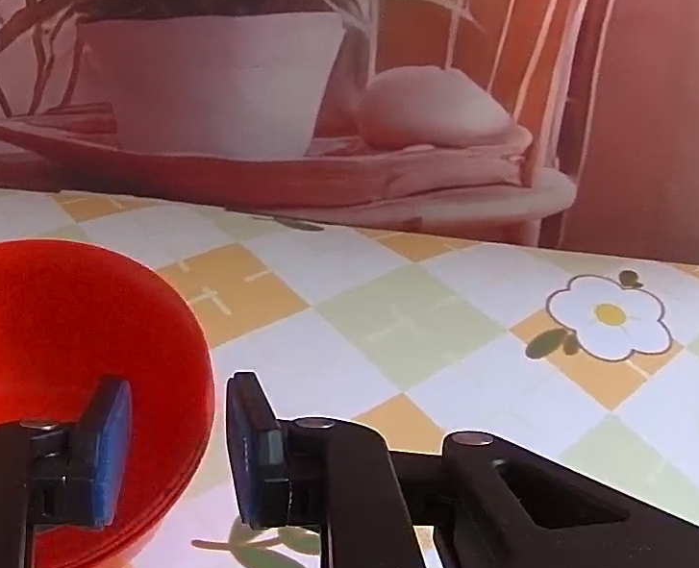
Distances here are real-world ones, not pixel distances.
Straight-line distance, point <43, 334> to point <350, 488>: 13.5 cm.
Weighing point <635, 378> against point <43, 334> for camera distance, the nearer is point <43, 334>.
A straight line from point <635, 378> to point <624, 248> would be 21.4 cm long.
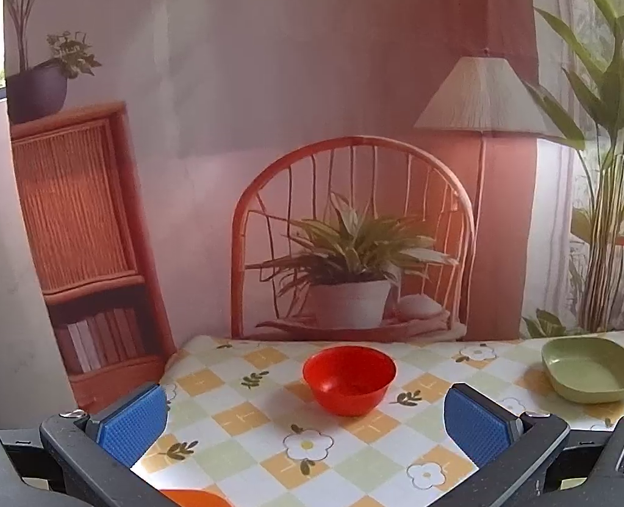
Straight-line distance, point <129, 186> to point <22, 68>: 27.4 cm.
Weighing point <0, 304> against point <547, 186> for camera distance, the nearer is point <547, 186>.
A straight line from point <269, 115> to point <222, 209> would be 16.3 cm long.
